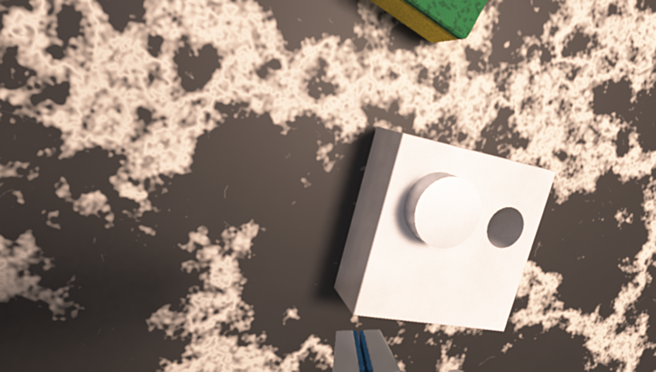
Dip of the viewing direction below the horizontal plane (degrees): 69°
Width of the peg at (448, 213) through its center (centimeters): 4.0 centimeters
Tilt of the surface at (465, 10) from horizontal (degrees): 0°
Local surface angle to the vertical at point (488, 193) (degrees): 90°
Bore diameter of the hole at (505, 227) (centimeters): 2.6 centimeters
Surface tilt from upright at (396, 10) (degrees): 0°
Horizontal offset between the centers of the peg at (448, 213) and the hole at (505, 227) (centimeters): 5.0 centimeters
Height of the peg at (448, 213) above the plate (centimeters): 1.4 centimeters
